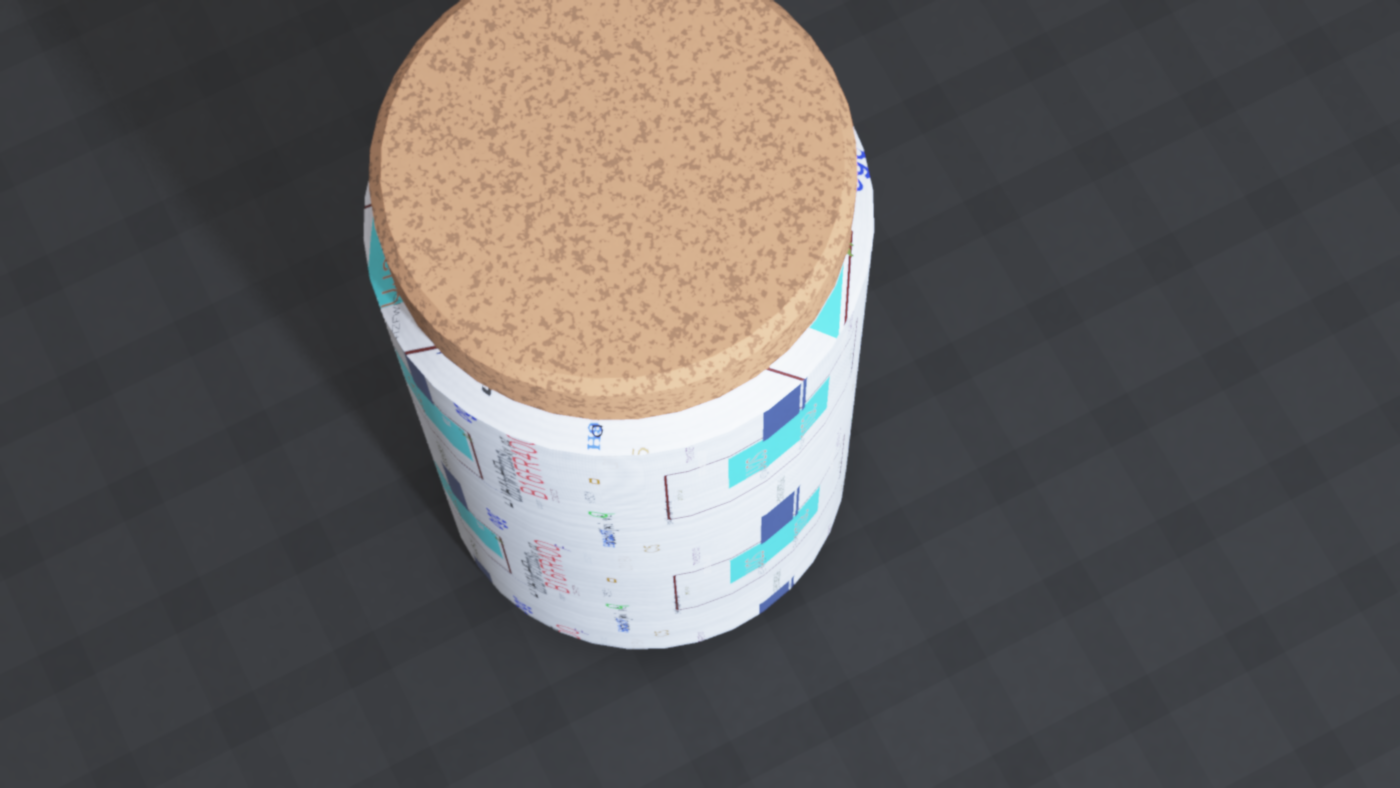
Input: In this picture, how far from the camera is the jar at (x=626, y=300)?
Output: 39.2 cm
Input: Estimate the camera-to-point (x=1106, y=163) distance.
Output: 55.7 cm
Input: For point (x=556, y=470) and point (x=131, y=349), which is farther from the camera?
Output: point (x=131, y=349)
